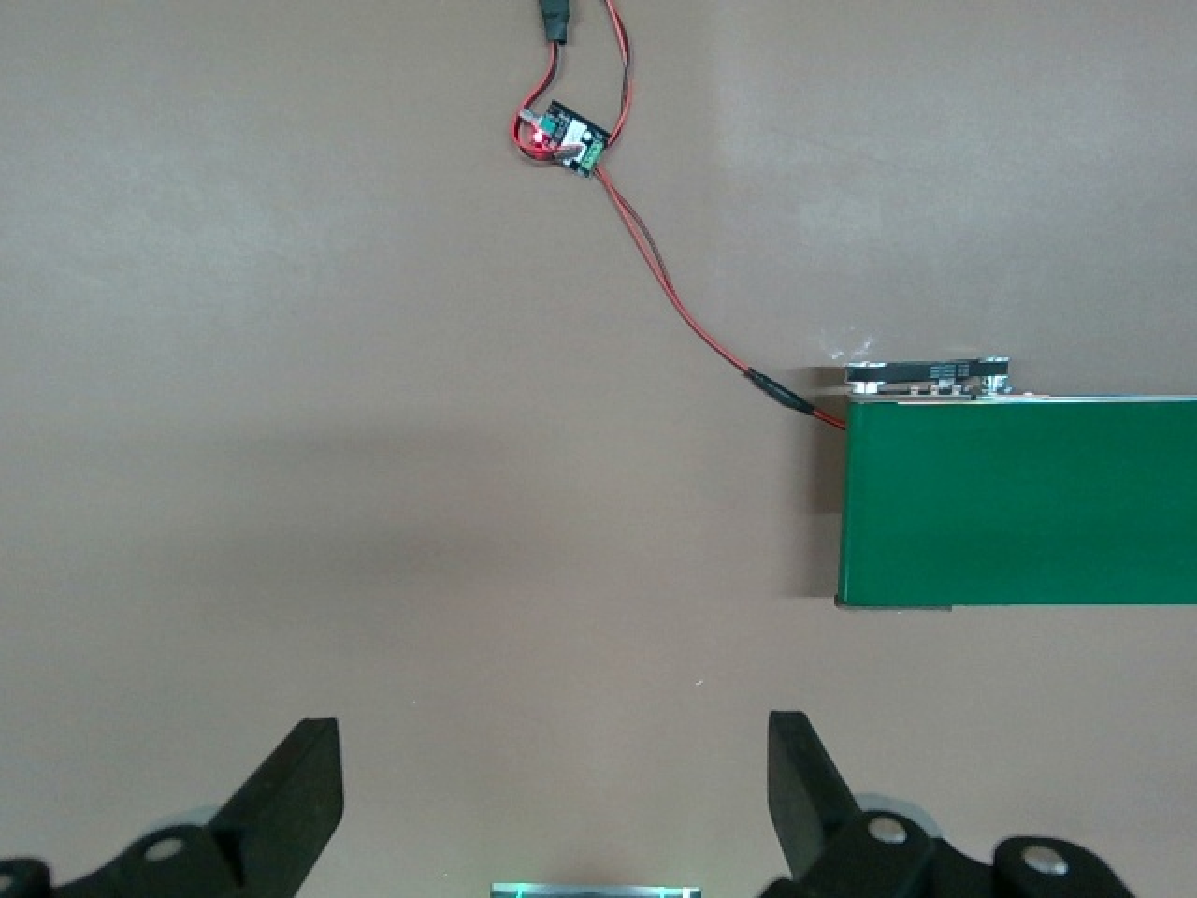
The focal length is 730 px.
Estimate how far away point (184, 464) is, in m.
0.596
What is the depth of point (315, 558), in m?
0.609
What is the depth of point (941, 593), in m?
0.519
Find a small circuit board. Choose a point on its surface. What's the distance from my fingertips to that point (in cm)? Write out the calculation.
Where the fingertips would meet: pixel (558, 731), depth ≈ 16.4 cm
Small circuit board: pixel (558, 130), depth ≈ 52.0 cm
Ahead = object depth - fingertip depth = 52.0 - 16.4 = 35.6 cm
Right of the fingertips ≈ -2.3 cm
Down from the fingertips ≈ -29.8 cm
Distance = sqrt(ahead^2 + right^2 + down^2) = sqrt(35.6^2 + (-2.3)^2 + (-29.8)^2) = 46.5 cm
